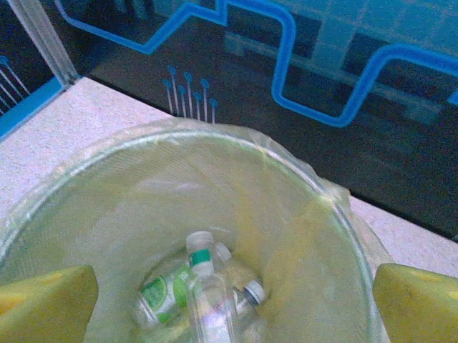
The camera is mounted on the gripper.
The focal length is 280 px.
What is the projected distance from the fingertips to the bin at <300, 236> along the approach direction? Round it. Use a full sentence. Only counting the approach direction, the bin at <300, 236> is forward of the fingertip plane by 0.14 m.
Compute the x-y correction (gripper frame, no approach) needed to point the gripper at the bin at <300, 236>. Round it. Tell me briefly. Shift 0.06 m right and 0.10 m down.
